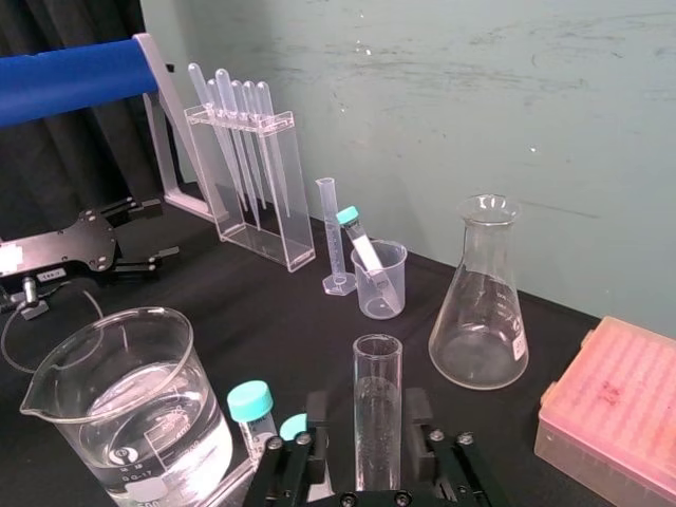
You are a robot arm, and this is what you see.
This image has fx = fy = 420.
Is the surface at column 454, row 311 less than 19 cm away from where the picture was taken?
no
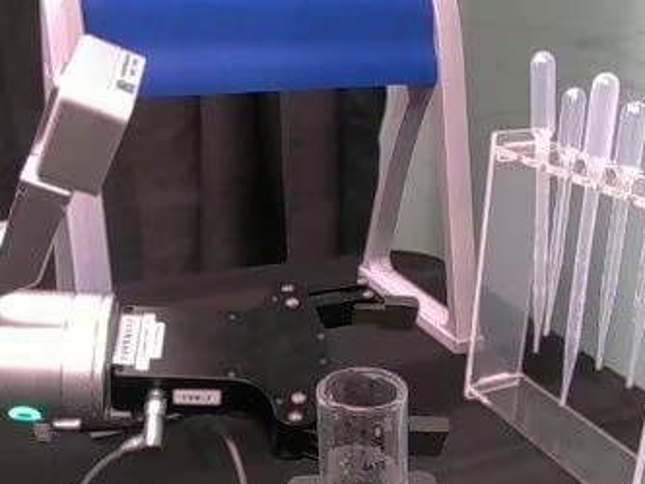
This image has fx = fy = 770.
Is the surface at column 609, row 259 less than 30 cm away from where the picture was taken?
no
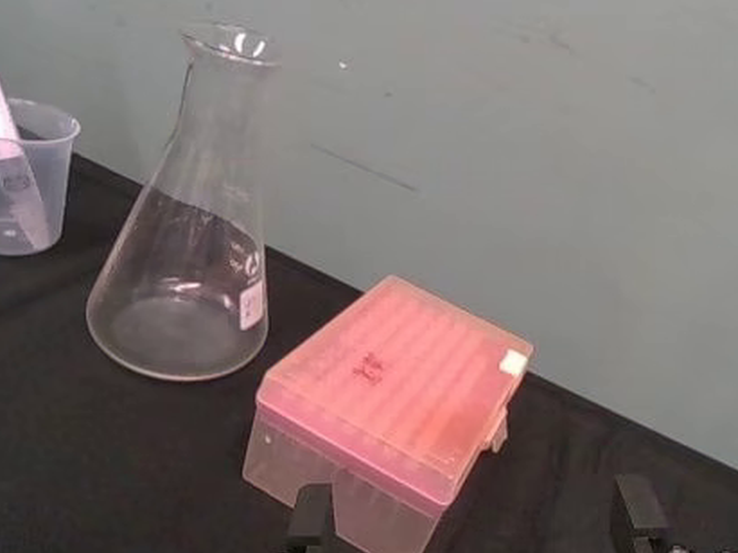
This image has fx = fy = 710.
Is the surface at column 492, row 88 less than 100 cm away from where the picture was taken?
yes
